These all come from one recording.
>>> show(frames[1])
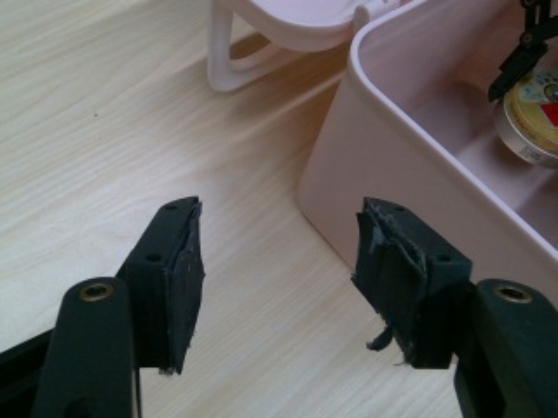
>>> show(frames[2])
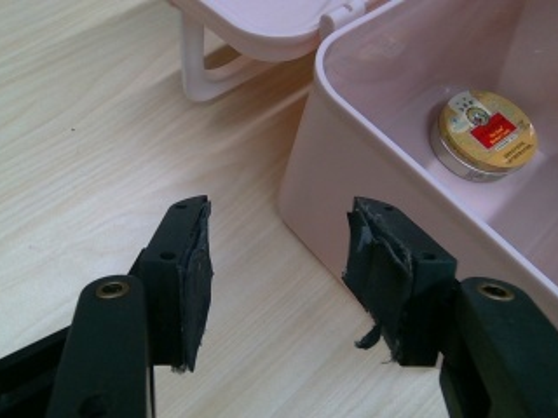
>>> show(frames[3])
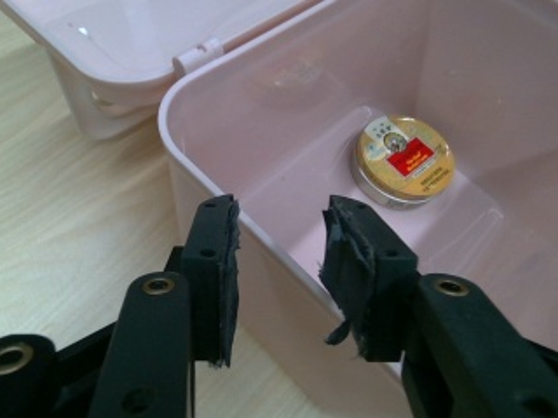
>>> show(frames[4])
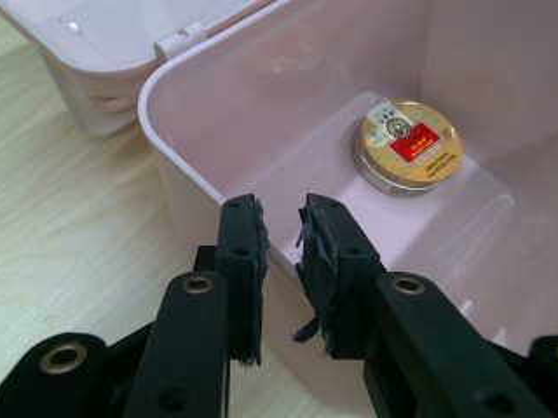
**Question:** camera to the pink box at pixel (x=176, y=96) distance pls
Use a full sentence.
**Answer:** The camera sees the pink box at pixel (x=176, y=96) at a depth of 5.8in.

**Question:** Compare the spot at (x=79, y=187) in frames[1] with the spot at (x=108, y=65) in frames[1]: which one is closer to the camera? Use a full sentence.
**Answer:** For the spot at (x=79, y=187) in frames[1] versus the spot at (x=108, y=65) in frames[1], closer to the camera is the spot at (x=79, y=187) in frames[1].

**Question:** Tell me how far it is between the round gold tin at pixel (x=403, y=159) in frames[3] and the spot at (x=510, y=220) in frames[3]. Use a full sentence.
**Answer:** Measured in 3D, the distance from the round gold tin at pixel (x=403, y=159) in frames[3] to the spot at (x=510, y=220) in frames[3] is 3.8in.

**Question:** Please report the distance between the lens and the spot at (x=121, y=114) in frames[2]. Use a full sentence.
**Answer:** The camera is separated from the spot at (x=121, y=114) in frames[2] by 10.7in.

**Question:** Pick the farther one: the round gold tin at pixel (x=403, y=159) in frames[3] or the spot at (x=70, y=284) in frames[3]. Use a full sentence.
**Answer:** Between the round gold tin at pixel (x=403, y=159) in frames[3] and the spot at (x=70, y=284) in frames[3], the one lying at greater depth is the round gold tin at pixel (x=403, y=159) in frames[3].

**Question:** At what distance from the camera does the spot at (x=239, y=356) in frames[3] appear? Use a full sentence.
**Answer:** From where the picture was taken, the spot at (x=239, y=356) in frames[3] is about 8.6in away.

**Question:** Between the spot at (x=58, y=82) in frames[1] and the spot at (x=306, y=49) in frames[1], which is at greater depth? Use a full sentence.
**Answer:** Checking the spot at (x=58, y=82) in frames[1] against the spot at (x=306, y=49) in frames[1], the farther from the camera turns out to be the spot at (x=58, y=82) in frames[1].

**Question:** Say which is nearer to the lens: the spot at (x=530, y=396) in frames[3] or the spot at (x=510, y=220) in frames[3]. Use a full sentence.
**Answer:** Comparing the spot at (x=530, y=396) in frames[3] with the spot at (x=510, y=220) in frames[3], the nearer to the camera is the spot at (x=530, y=396) in frames[3].

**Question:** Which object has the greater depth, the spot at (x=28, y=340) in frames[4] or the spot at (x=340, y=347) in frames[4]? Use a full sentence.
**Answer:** Of the spot at (x=28, y=340) in frames[4] and the spot at (x=340, y=347) in frames[4], the camera is farther from the spot at (x=28, y=340) in frames[4].

